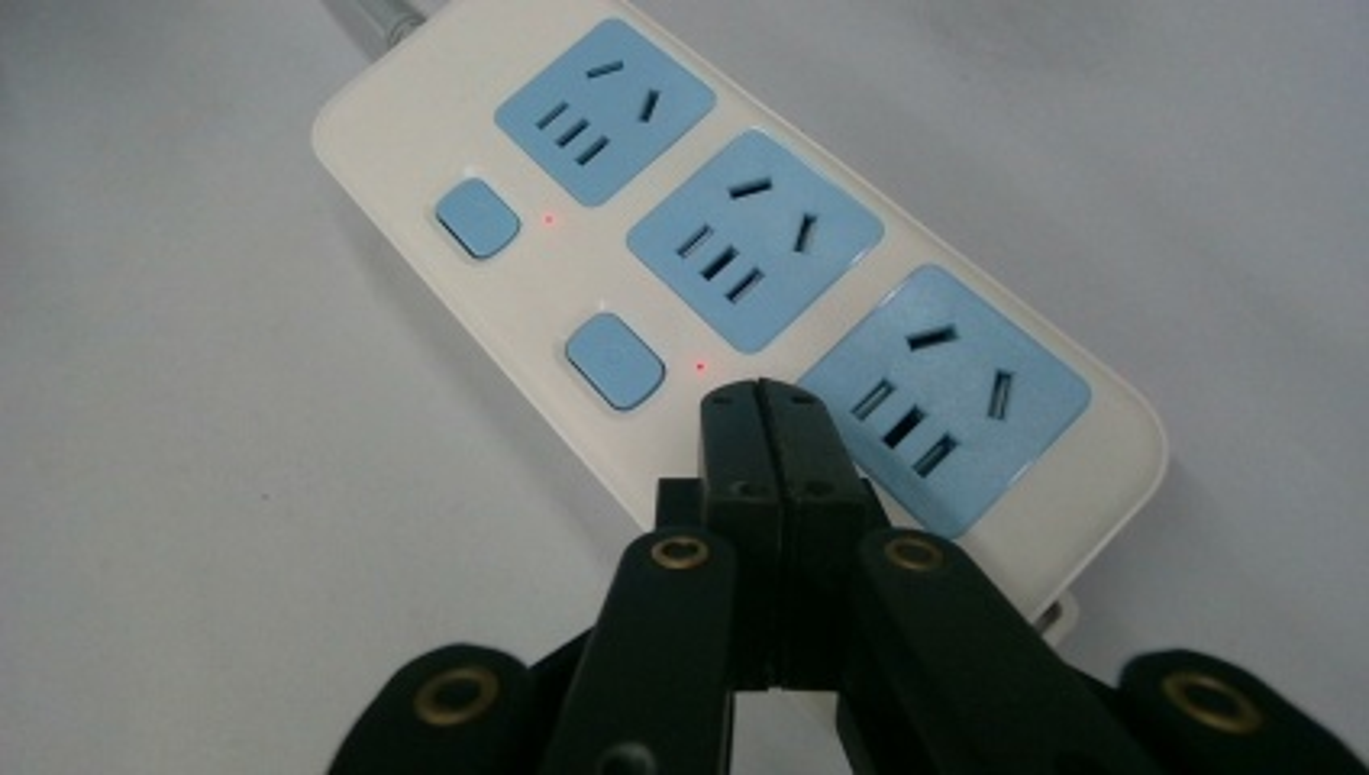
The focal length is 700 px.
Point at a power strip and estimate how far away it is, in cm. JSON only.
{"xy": [663, 256], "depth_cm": 12.6}
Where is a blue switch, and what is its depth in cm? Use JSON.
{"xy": [611, 353], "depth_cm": 12.1}
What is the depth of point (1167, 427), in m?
0.132
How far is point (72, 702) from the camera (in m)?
0.146
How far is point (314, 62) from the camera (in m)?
0.196
